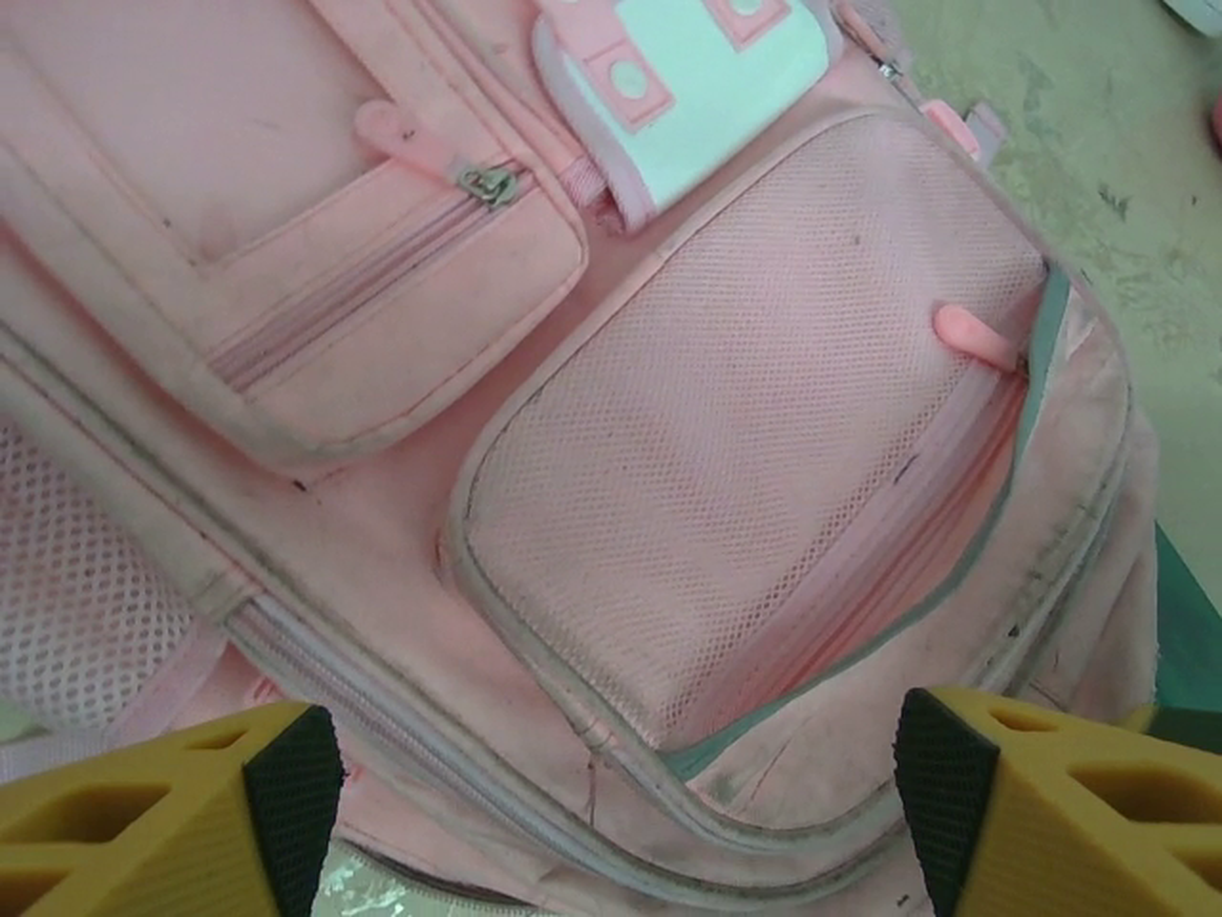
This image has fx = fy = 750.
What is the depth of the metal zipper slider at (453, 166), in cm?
19.0
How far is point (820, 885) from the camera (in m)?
0.207
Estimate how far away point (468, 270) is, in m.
0.194
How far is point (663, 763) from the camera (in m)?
0.185
